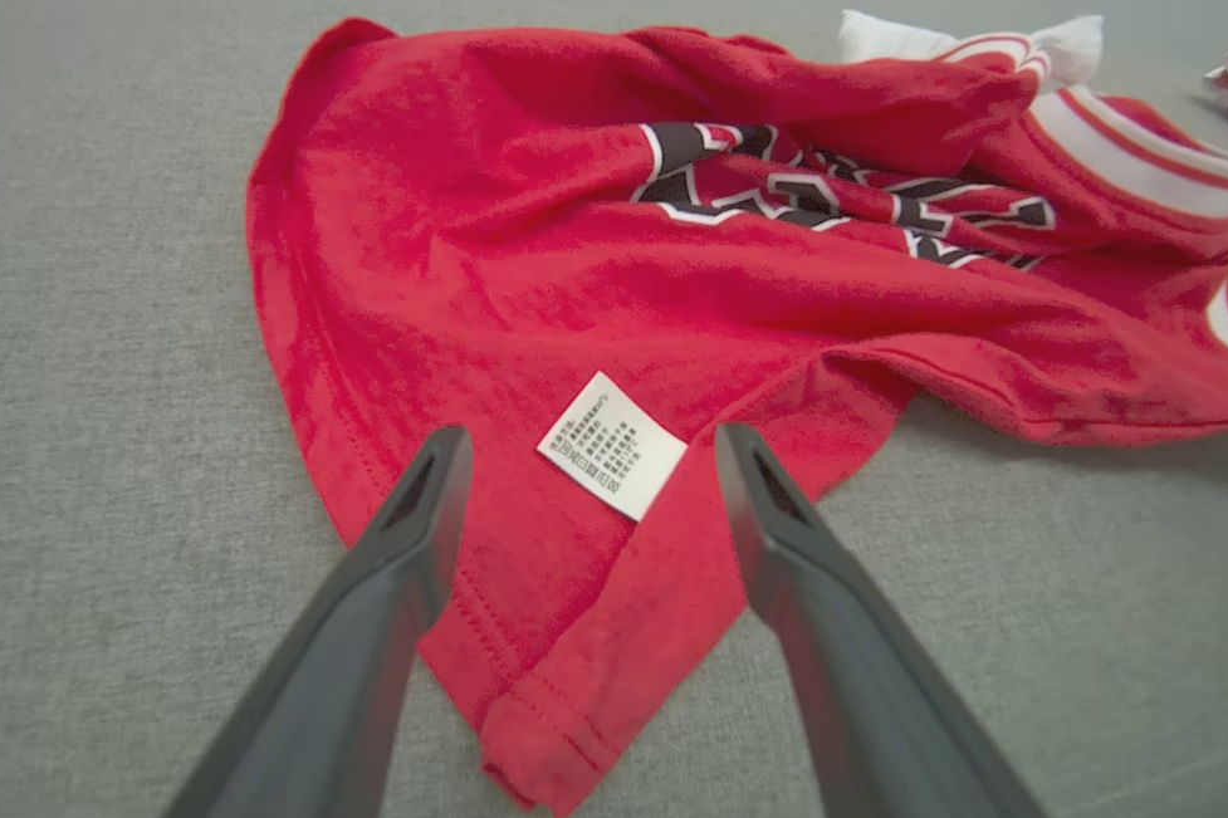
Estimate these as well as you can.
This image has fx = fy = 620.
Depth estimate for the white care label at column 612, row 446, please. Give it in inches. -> 6.2 inches
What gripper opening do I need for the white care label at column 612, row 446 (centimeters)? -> 3.1 centimeters
